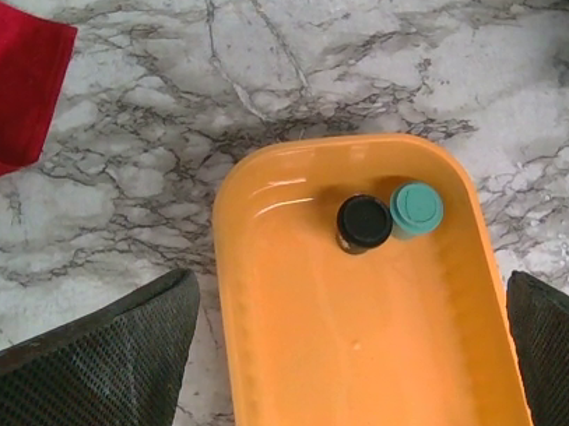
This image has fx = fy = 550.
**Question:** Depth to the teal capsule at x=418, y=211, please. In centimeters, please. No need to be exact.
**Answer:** 36 cm, roughly.

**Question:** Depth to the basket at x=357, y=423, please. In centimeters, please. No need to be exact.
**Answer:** 35 cm, roughly.

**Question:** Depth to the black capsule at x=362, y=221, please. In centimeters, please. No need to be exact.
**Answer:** 35 cm, roughly.

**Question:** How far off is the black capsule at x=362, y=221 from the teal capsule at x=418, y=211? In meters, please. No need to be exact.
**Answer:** They're about 0.04 m apart.

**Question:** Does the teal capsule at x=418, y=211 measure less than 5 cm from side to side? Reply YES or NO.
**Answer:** YES

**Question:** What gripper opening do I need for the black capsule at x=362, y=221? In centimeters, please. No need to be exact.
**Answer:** Somewhere near 4 cm.

